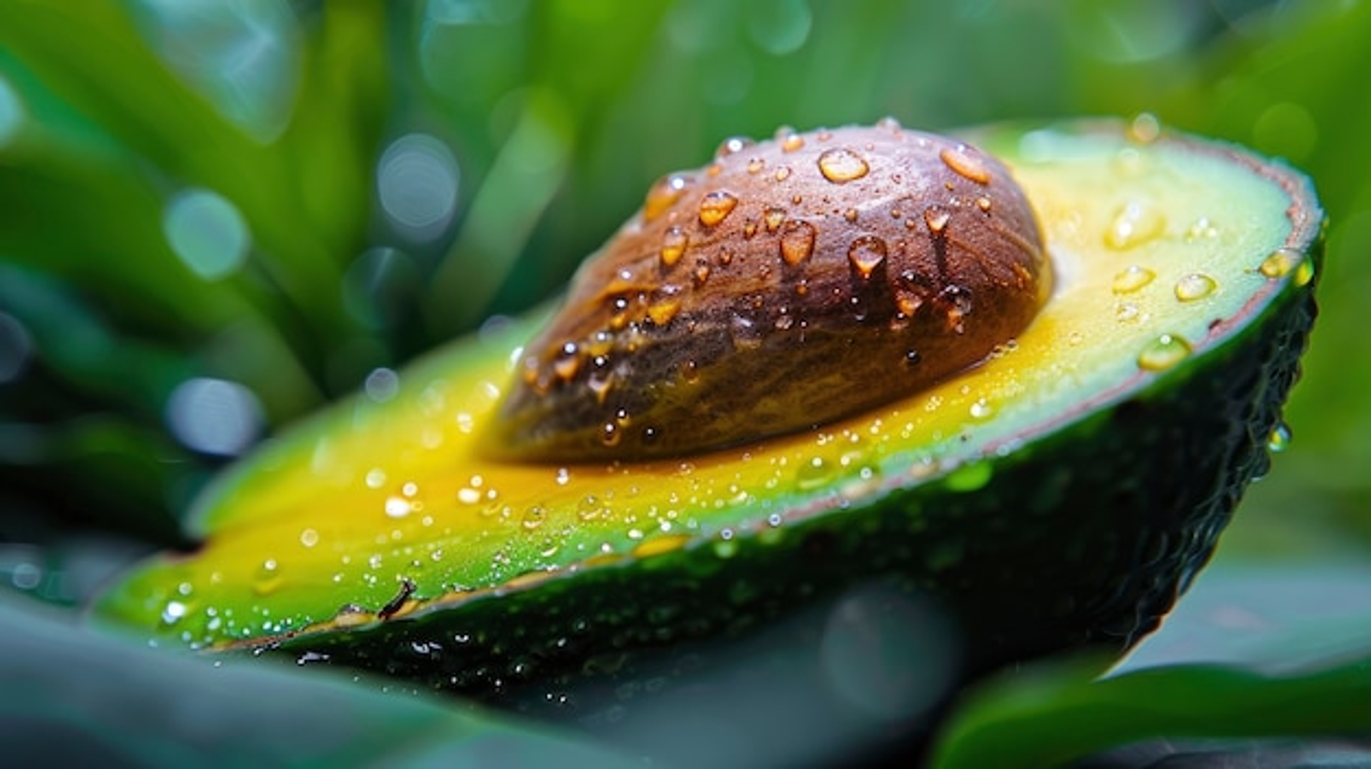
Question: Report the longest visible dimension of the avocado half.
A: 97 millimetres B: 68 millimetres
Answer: A: 97 millimetres

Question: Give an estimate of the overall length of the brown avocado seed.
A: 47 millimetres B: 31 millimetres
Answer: A: 47 millimetres

